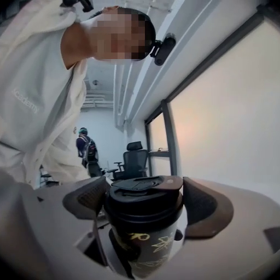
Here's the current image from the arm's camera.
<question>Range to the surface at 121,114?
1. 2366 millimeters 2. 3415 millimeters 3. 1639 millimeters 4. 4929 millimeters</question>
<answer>1</answer>
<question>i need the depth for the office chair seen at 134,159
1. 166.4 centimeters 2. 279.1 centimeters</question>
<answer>1</answer>
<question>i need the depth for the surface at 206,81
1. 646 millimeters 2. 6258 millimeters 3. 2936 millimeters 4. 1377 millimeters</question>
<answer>1</answer>
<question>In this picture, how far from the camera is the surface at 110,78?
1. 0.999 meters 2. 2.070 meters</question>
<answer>2</answer>
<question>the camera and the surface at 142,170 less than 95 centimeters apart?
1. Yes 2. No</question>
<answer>2</answer>
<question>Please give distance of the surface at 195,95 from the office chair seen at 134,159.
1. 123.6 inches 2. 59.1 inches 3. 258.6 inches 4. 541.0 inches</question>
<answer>2</answer>
